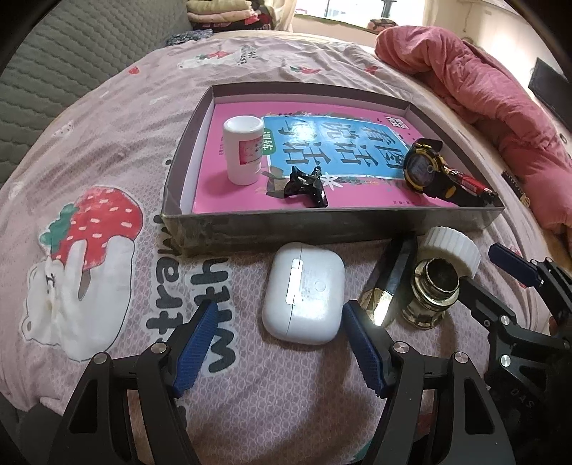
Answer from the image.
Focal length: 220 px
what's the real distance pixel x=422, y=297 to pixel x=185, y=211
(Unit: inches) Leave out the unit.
6.1
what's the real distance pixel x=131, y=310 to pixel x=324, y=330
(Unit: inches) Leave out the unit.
4.4
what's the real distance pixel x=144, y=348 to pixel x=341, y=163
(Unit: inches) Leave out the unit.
8.0
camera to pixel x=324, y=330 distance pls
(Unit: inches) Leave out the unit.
4.1
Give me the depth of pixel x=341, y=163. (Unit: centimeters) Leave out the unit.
18.2
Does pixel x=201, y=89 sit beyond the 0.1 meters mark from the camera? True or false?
true
